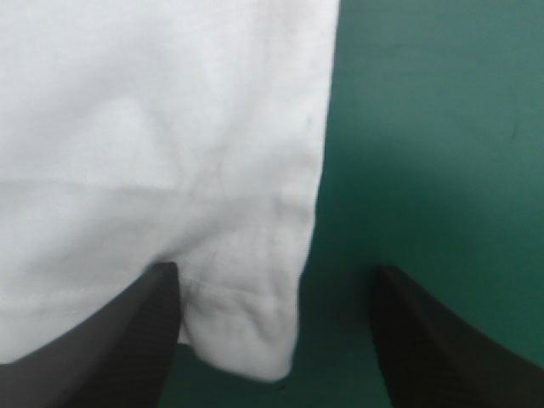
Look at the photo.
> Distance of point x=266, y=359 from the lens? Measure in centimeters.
12.5cm
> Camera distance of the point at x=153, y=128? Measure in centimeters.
10.1cm
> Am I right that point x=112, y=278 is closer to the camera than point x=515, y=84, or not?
No
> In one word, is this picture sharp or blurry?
Blurry
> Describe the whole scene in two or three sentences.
A piece of white fabric lies on a dark green surface, covering most of the left side of the view. Its lower corner is between two dark gripper fingers that come in from the bottom edge. The right side shows mostly the bare green surface.
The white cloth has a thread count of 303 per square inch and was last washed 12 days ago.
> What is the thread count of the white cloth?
303 per square inch
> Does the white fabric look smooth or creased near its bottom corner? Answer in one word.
Creased
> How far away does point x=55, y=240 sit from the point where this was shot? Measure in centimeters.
10.9cm
